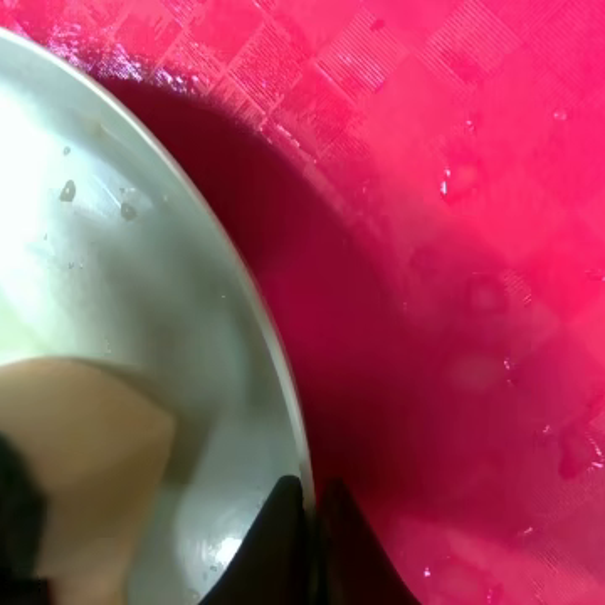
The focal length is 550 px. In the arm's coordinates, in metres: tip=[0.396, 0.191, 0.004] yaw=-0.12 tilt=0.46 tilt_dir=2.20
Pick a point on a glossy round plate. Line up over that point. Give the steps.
Glossy round plate: at (0, 232)
Spot straight below the gripper: (329, 474)
Offset right in the image: about -0.077 m
Offset up in the image: about 0.047 m
Image right, in the arm's axes = (cos(yaw), sin(yaw)) = (cos(-0.12), sin(-0.12)) = (0.993, -0.120)
Image up, in the arm's axes = (-sin(yaw), cos(yaw)) = (0.120, 0.993)
Move = offset right * image right + offset up * image up = -0.077 * (0.993, -0.120) + 0.047 * (0.120, 0.993) = (-0.071, 0.056) m
Goal = tip + move = (0.396, 0.191) + (-0.071, 0.056) = (0.325, 0.247) m
Distance to move = sqrt((-0.071)^2 + 0.056^2) = 0.090 m
Lined up before the move (within 0.02 m)? 0.090 >= 0.02, so no
